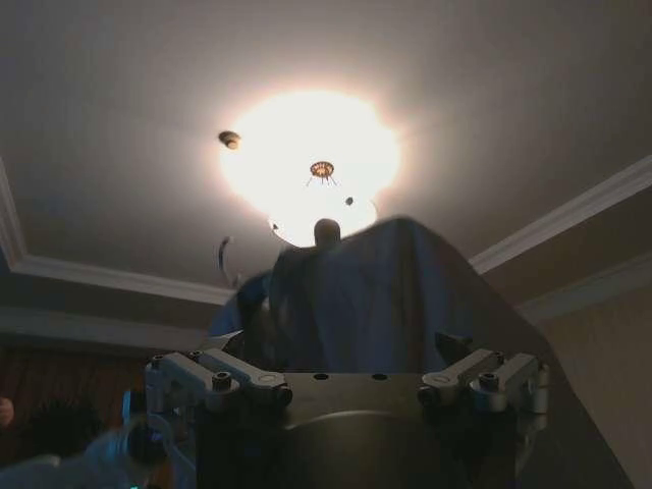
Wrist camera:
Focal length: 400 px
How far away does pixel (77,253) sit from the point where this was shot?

Roughly 3.09 m

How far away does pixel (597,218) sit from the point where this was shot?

Roughly 2.64 m

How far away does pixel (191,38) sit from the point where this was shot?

Roughly 1.61 m

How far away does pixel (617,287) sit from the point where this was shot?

Roughly 3.27 m

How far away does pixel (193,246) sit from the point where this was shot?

Roughly 3.05 m

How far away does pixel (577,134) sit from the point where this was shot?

Roughly 2.14 m

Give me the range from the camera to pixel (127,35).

Roughly 1.60 m

